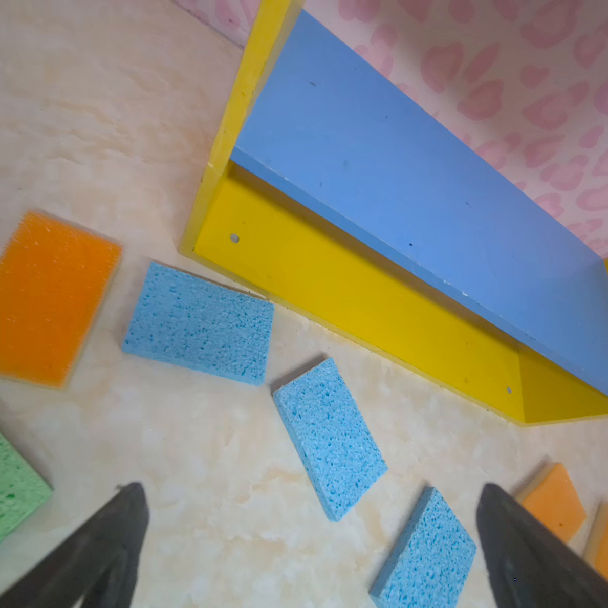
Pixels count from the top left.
<question>If the robot picked up the orange sponge at [20, 333], would it need to carry it left or right to reach the blue board at [340, 142]?</question>
<answer>Right</answer>
<question>To get to the light blue sponge at [422, 577], must the orange sponge at [20, 333] move right or left in the picture?</question>
<answer>Right</answer>
